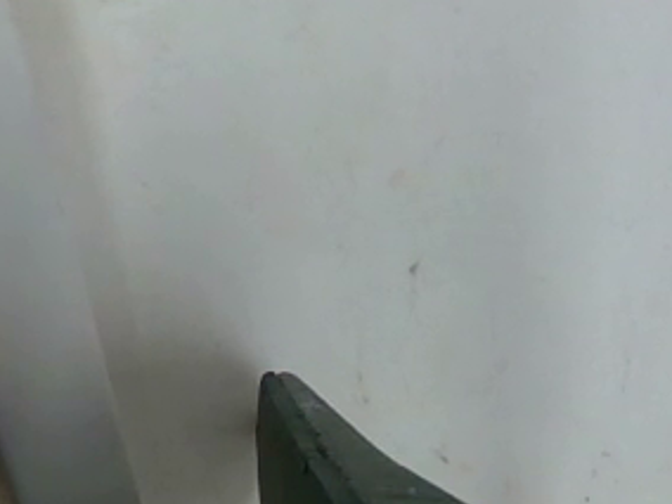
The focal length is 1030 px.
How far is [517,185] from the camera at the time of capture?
7.20 inches

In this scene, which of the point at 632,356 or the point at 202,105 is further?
the point at 632,356

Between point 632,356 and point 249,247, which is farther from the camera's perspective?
point 632,356

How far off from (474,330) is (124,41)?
7.4 centimetres

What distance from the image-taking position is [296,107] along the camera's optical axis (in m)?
0.17

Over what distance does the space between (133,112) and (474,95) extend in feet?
0.20

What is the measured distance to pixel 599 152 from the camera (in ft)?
0.62

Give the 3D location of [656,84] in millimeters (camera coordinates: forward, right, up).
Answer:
(197, 55, 30)

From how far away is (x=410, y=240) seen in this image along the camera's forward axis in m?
0.17

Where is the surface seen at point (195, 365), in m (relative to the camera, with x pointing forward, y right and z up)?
(0.156, -0.022, -0.017)

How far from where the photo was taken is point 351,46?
0.568ft

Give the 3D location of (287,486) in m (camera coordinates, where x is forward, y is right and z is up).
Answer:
(0.119, -0.006, -0.027)

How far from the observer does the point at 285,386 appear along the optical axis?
0.453ft

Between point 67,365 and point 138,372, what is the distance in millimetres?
38

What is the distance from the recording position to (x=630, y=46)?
0.643 ft

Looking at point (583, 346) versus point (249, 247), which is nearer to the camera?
point (249, 247)

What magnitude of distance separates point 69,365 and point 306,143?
0.07 meters

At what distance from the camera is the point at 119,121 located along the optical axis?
0.15 metres

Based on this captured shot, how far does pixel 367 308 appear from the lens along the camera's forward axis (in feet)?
0.55

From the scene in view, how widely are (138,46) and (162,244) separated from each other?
1.23 inches

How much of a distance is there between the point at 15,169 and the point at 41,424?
29mm
